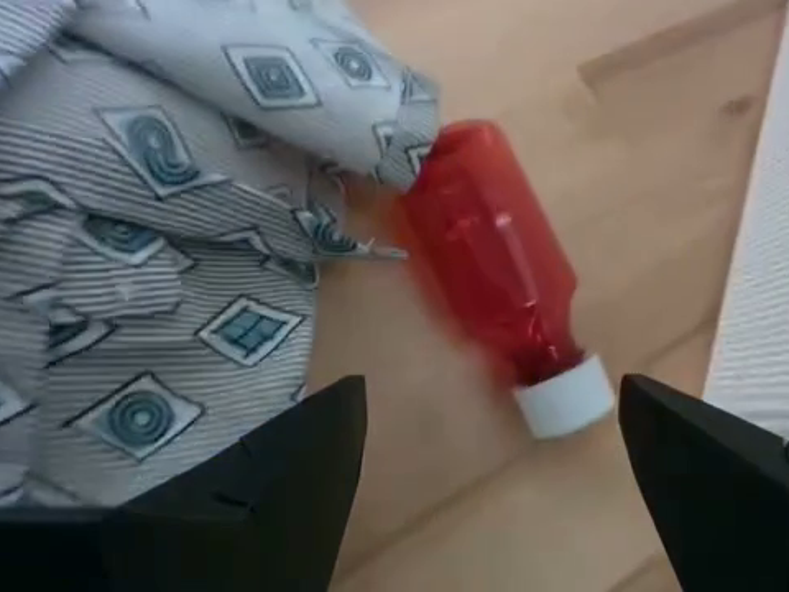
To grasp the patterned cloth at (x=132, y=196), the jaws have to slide left.
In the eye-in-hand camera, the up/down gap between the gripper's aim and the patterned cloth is 0.038 m up.
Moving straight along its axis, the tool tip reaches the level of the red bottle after 0.067 m.
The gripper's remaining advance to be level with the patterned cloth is 0.014 m.
